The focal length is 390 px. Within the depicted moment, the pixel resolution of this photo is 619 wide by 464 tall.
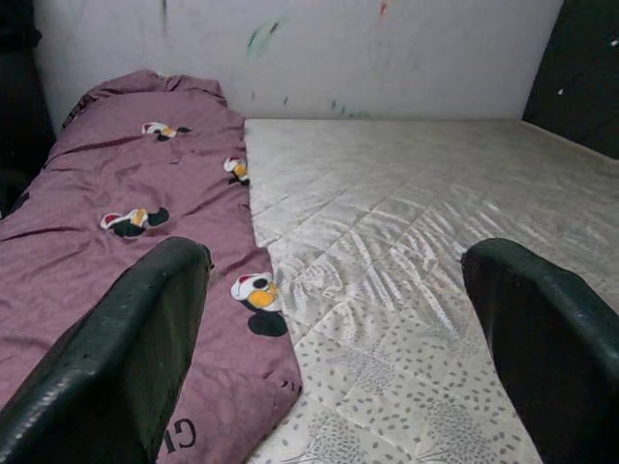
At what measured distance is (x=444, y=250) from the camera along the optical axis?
783mm

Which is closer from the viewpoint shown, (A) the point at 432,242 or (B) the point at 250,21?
(A) the point at 432,242

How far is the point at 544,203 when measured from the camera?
39.73 inches

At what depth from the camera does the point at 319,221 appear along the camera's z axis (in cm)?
84.9

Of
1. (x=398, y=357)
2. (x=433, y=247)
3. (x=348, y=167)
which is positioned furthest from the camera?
(x=348, y=167)

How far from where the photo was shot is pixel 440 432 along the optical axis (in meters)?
0.455

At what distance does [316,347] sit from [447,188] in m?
0.661

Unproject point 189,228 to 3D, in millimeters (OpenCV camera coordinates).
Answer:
(-224, 3, 736)

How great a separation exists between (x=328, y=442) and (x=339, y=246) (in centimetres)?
39.5

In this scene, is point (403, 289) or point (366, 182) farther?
point (366, 182)

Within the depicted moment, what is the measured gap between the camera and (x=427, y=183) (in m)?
1.063

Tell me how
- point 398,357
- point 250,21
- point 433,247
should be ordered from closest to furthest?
point 398,357, point 433,247, point 250,21

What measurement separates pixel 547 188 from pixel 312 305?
83.9 cm

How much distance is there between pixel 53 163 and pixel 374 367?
2.916 feet

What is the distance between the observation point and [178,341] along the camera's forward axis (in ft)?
0.263

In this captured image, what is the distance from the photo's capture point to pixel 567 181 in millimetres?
1153

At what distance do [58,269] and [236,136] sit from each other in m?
0.674

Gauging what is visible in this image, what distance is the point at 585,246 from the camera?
833mm

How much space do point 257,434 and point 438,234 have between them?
57.1 cm

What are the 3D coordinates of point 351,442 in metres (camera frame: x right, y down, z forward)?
(0.048, 0.241, 0.439)

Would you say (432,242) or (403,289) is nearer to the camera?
(403,289)

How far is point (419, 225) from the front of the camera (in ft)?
2.833

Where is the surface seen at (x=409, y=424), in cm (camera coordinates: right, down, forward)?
(11.9, 23.3, 46.1)
